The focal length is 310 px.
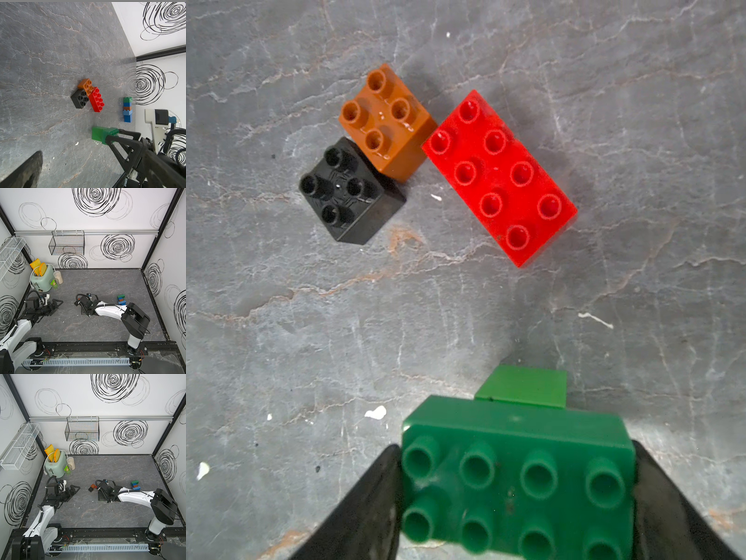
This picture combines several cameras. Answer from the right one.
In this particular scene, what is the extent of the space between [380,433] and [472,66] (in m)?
0.17

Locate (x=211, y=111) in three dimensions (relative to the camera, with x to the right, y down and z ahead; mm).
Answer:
(-140, -88, 199)

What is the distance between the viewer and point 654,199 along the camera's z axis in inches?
4.82

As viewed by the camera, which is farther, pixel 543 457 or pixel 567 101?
pixel 567 101

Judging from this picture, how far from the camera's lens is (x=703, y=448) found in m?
0.12

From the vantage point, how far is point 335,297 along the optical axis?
174 millimetres

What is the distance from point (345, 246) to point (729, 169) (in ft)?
0.59

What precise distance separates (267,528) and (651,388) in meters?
0.21

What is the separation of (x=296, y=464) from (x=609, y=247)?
0.630 feet

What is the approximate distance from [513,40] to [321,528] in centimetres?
17.4

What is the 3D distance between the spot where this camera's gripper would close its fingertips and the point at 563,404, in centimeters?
2.3

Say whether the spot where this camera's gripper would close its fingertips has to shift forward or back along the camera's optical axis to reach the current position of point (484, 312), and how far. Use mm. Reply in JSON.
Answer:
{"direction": "forward", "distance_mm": 53}

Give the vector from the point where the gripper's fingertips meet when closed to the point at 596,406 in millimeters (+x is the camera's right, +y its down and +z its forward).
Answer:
(43, 1, 37)

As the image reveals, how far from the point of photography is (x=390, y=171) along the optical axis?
0.479 feet

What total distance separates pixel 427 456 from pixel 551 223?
0.08m

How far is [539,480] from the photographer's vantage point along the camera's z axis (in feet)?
0.26

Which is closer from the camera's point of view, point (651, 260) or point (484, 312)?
point (651, 260)

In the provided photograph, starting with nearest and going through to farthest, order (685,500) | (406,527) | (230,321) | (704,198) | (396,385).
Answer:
(685,500)
(406,527)
(704,198)
(396,385)
(230,321)

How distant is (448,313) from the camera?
0.503 feet

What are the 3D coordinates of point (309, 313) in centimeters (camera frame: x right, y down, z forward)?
(-8.0, 1.7, 17.9)

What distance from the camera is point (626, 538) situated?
0.07m

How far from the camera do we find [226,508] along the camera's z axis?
0.20 metres

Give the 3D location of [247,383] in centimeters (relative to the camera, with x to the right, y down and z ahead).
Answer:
(-11.8, 5.3, 19.3)

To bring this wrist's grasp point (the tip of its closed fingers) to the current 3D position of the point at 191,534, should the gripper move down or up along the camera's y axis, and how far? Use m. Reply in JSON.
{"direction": "down", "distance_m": 0.087}

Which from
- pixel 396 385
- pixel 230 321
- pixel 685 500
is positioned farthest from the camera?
pixel 230 321

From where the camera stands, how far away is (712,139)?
115mm
